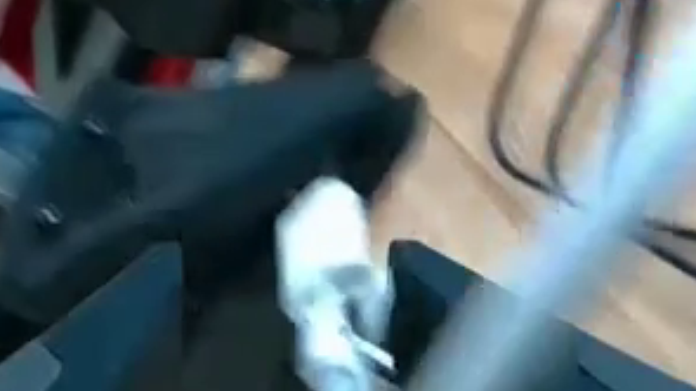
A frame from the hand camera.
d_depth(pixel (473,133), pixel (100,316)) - 34.2 cm
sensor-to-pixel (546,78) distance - 38.4 cm
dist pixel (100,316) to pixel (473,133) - 35.6 cm
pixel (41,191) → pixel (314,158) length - 5.6 cm
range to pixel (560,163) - 36.6 cm
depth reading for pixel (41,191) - 14.0 cm
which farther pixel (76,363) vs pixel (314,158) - pixel (314,158)
